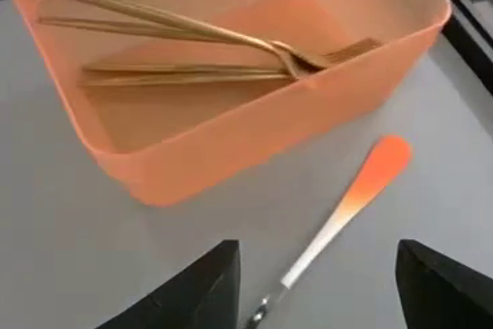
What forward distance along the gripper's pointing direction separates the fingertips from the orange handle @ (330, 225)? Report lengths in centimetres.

10.0cm

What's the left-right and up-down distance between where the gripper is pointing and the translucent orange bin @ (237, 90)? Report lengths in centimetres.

3.9cm to the left; 2.0cm up

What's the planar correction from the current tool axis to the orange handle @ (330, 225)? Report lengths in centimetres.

1.1cm to the right; 3.8cm down

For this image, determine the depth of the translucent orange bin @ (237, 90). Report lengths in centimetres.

24.8cm

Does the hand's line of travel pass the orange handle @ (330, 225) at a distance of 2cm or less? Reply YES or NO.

NO

